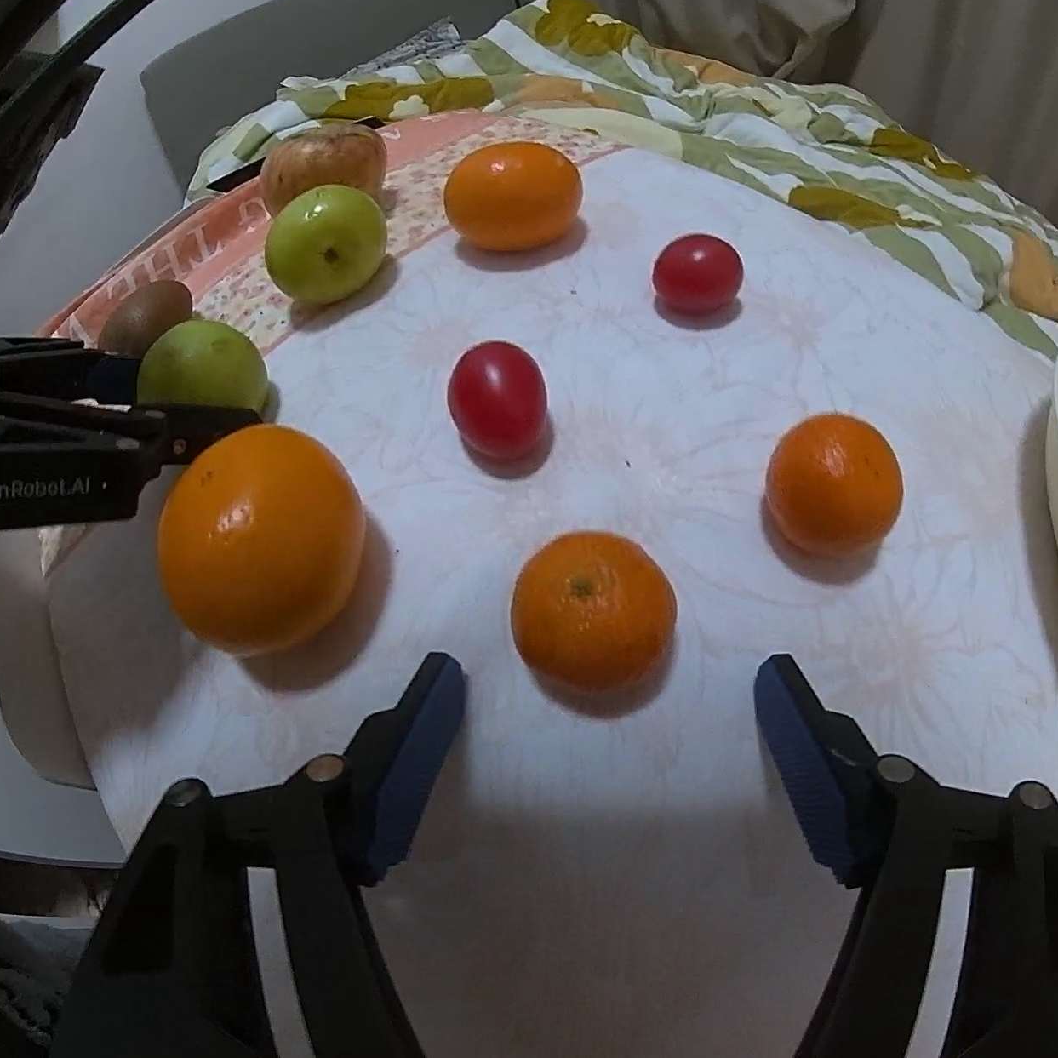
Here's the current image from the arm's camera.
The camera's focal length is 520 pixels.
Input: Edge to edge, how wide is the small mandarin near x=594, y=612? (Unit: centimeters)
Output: 3.4 centimeters
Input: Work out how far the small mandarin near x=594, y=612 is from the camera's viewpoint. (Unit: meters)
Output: 0.098 meters
